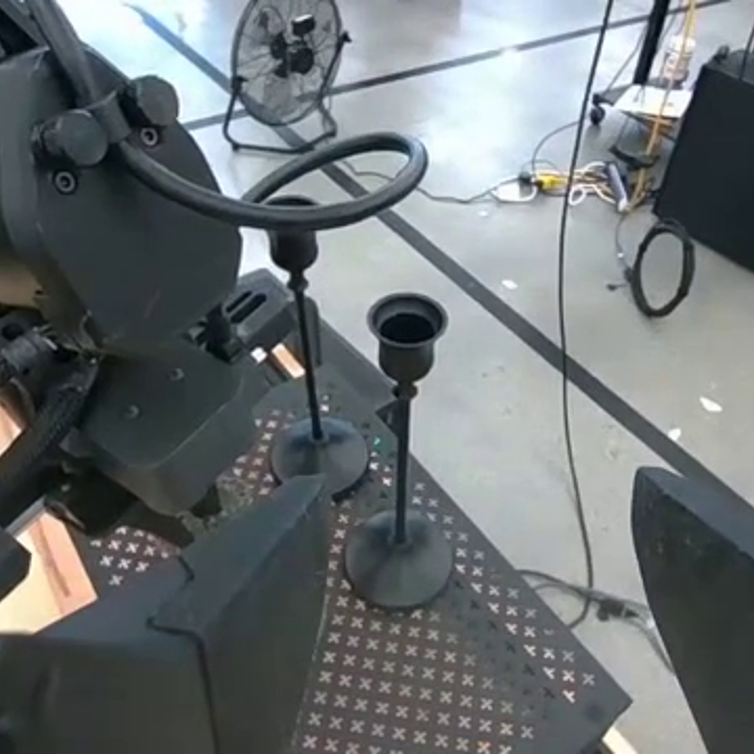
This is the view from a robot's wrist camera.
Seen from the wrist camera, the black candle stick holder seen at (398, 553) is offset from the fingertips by 1.0 in to the left.
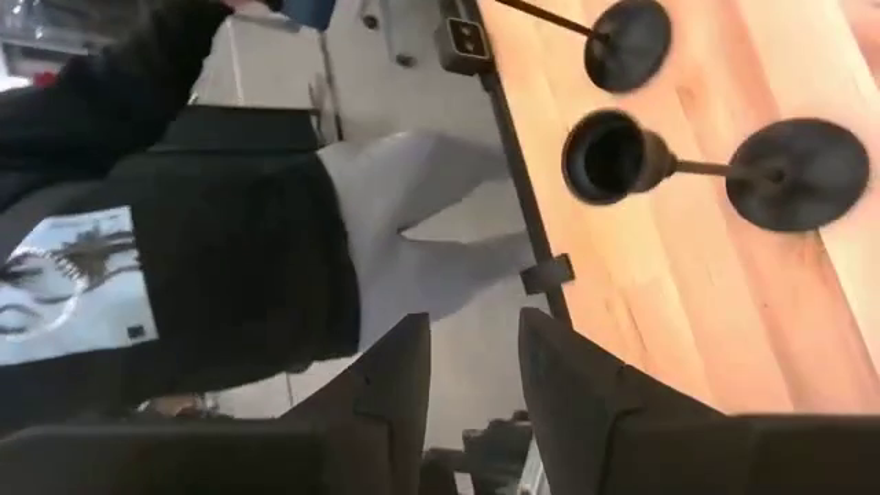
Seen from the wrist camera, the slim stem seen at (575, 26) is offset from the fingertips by 3.5 in to the right.
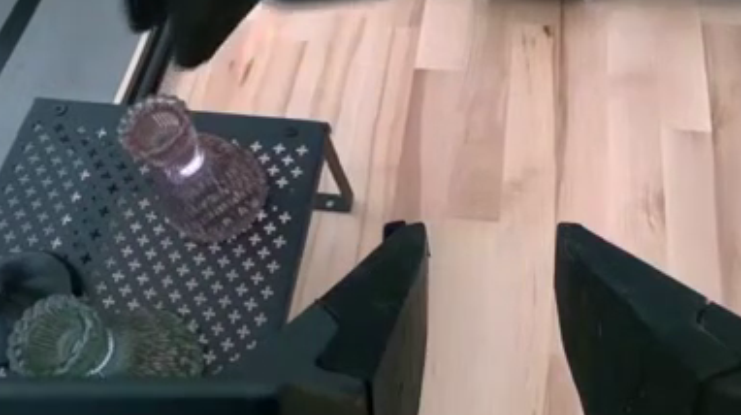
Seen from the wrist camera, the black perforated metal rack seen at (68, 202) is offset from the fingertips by 10.0 in to the left.
